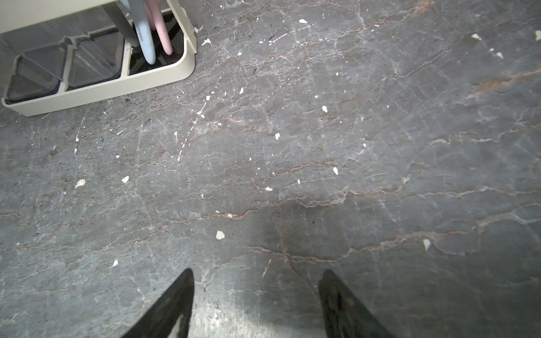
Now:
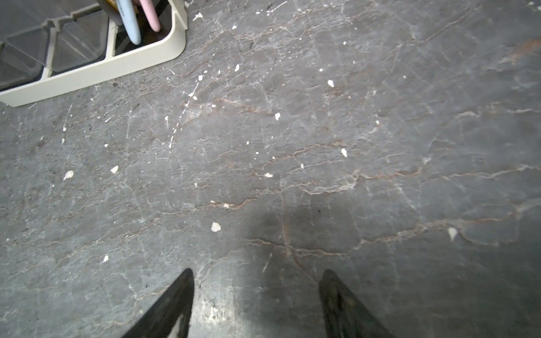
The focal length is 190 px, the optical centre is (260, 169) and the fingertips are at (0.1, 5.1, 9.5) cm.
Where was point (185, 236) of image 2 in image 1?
[191, 243]
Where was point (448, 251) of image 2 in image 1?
[423, 259]
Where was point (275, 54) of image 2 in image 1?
[276, 80]
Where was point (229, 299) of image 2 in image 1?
[231, 301]
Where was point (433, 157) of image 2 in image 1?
[411, 178]
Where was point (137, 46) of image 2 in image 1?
[151, 66]
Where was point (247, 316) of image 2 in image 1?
[248, 317]
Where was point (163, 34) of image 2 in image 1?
[175, 57]
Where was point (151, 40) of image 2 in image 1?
[163, 62]
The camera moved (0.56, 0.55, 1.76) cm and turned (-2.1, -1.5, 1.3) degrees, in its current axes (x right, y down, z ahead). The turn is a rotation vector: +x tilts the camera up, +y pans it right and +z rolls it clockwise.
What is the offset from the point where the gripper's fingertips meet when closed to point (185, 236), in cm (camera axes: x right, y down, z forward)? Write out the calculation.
Same point in image 1: (191, 243)
Lens distortion: small
Without the rotation = (191, 243) rotated by (2.1, 1.5, -1.3) degrees = (199, 236)
Shift in x = 199 − 185 = 14 px
Pixels from centre = 199 − 260 = -61 px
Depth = (focal length × move right − pixels from centre × move ahead) / shift = (190 × 0.56 − (-61) × 1.76) / 14 = (106.4 − (-107.36)) / 14 = 213.76 / 14 = 15.3 cm
Right of the camera ≈ -6.0 cm
Down from the camera ≈ 5.0 cm
From the fingertips = (right, down, depth) − fingertips = (-6.0, 5.0, 15.3) − (0.1, 5.1, 9.5) = (-6.1, -0.1, 5.8) cm
Between the fingers? no
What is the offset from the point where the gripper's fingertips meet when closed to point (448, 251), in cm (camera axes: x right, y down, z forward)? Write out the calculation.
Same point in image 1: (423, 259)
Lens distortion: small
Without the rotation = (423, 259) rotated by (2.1, 1.5, -1.3) degrees = (431, 249)
Shift in x = 431 − 448 = -17 px
Pixels from centre = 431 − 260 = 171 px
Depth = (focal length × move right − pixels from centre × move ahead) / shift = (190 × 0.56 − 171 × 1.76) / (-17) = (106.4 − 300.96) / (-17) = -194.56 / (-17) = 11.4 cm
Right of the camera ≈ 11.3 cm
Down from the camera ≈ 4.6 cm
From the fingertips = (right, down, depth) − fingertips = (11.3, 4.6, 11.4) − (0.1, 5.1, 9.5) = (11.2, -0.5, 1.9) cm
Between the fingers? no
